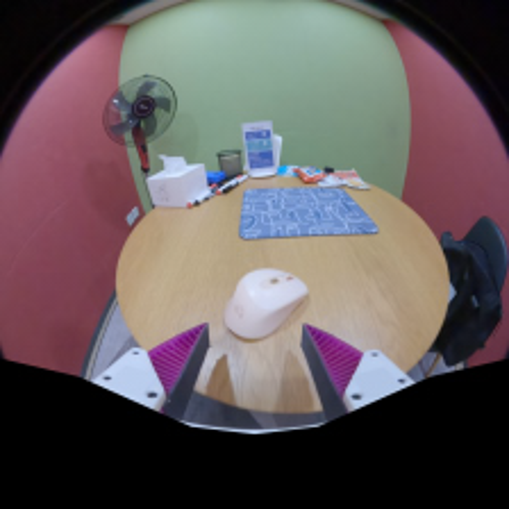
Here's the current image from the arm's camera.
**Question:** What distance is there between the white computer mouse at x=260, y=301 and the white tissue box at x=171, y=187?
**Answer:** 16.8 inches.

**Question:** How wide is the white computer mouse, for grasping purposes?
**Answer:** 2.6 inches.

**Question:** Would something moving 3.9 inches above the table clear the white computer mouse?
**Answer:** Yep.

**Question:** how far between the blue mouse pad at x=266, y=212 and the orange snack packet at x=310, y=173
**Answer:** 10.9 inches.

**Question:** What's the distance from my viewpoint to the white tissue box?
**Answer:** 19.2 inches.

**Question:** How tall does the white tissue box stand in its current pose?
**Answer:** 3.7 inches.

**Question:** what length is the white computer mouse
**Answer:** 3.9 inches.

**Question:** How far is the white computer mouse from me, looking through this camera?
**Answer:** 8.5 inches.

